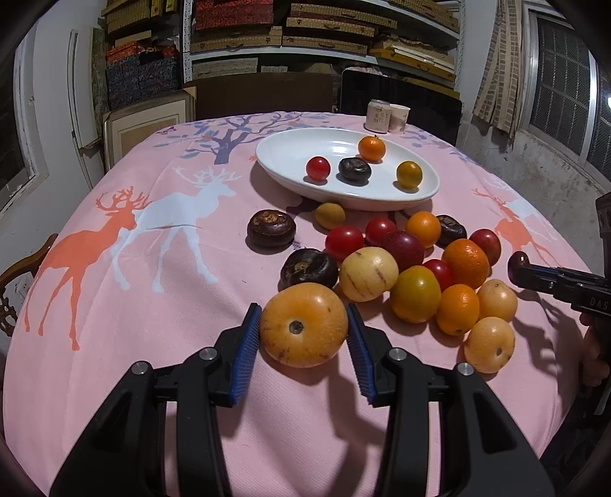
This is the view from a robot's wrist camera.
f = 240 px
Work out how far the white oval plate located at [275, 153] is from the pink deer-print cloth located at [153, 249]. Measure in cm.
About 21.9 cm.
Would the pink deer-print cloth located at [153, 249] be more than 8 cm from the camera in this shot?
Yes.
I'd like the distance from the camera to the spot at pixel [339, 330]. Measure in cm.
About 10.5 cm.
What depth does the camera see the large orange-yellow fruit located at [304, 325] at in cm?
About 10.4 cm.
